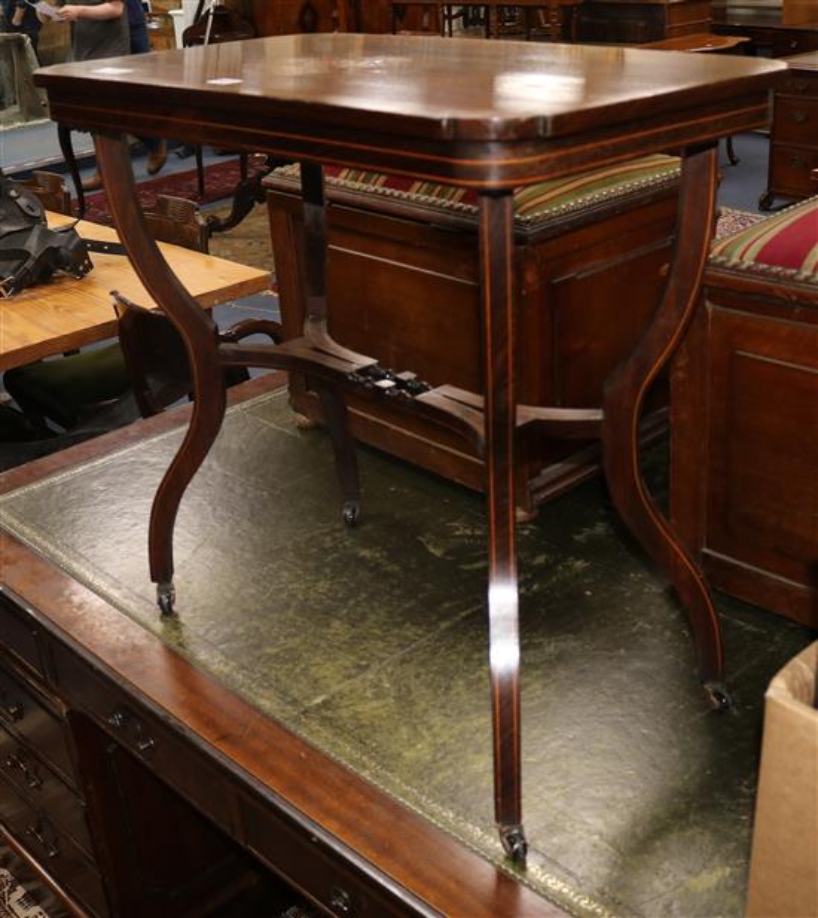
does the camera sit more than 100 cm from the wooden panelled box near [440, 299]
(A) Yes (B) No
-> (A)
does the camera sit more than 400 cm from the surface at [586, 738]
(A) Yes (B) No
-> (B)
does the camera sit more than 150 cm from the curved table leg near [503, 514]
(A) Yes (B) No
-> (A)
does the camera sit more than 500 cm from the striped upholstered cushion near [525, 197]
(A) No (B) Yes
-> (A)
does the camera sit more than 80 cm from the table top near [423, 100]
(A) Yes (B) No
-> (A)
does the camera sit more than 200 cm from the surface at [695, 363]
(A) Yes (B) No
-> (A)
